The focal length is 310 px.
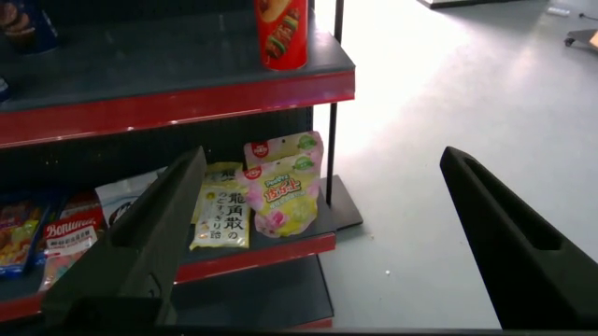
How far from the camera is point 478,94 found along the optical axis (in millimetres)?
2045

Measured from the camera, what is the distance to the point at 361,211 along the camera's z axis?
1.391 meters

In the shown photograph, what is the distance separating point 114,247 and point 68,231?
774 mm

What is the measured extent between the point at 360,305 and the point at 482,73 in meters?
1.951

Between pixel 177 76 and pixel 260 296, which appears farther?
pixel 260 296

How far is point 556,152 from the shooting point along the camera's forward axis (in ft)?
5.685

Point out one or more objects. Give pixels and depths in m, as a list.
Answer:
- red can [280,33]: 0.382 m

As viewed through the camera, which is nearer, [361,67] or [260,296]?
[260,296]

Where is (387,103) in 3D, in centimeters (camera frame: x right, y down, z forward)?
(54.1, -42.1, 195.2)

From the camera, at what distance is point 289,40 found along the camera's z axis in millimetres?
390

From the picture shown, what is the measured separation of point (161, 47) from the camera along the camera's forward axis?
489mm

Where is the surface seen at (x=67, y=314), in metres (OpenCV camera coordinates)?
(-0.048, 0.029, 0.063)

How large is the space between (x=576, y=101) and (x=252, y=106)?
99.14 inches

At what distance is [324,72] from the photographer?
0.418 metres

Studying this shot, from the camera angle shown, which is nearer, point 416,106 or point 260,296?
point 260,296

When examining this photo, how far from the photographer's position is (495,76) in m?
2.210

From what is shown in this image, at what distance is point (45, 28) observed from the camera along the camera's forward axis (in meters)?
0.473

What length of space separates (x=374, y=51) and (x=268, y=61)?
2.178 meters
